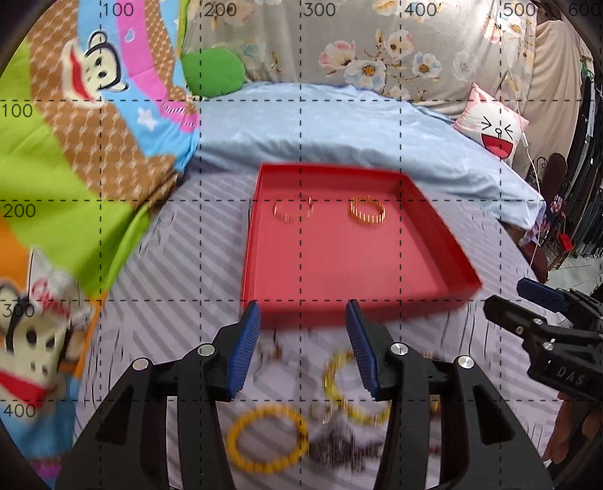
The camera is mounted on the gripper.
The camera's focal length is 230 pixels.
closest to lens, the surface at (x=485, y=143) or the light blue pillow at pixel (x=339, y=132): the light blue pillow at pixel (x=339, y=132)
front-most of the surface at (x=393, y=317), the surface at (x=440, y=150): the surface at (x=393, y=317)
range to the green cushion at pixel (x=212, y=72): 733 millimeters
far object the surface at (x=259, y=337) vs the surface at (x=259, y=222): the surface at (x=259, y=222)
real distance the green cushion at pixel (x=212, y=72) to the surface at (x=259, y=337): 1040 millimeters
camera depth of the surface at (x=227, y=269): 248 millimeters
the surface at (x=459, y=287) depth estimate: 222 millimeters
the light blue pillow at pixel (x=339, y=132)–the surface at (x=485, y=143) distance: 896 millimeters
